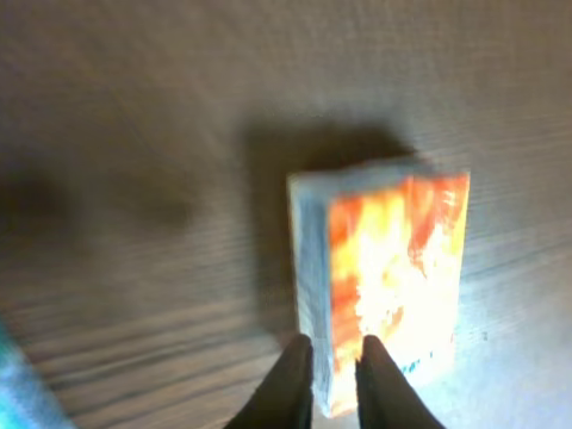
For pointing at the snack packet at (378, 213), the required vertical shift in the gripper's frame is up.
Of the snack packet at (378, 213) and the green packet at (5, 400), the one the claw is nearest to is the snack packet.
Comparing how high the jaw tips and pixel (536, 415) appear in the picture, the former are higher.
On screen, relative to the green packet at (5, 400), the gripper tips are higher.
